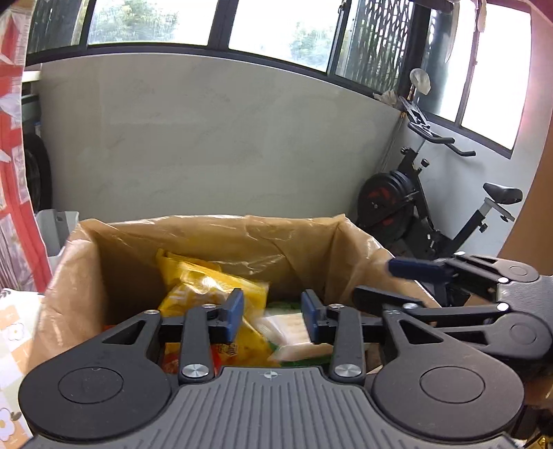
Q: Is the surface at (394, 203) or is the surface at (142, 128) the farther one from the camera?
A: The surface at (394, 203)
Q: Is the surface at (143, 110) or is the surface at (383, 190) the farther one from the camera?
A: The surface at (383, 190)
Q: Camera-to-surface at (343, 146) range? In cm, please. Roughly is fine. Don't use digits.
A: One hundred fifty-eight centimetres
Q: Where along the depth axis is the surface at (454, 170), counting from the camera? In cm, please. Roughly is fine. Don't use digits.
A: One hundred thirty centimetres
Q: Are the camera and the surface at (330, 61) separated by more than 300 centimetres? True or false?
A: False
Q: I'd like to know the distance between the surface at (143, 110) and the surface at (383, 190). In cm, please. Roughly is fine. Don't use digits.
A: One hundred forty-six centimetres
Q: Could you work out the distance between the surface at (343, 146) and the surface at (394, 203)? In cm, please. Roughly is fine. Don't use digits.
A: Fifty centimetres
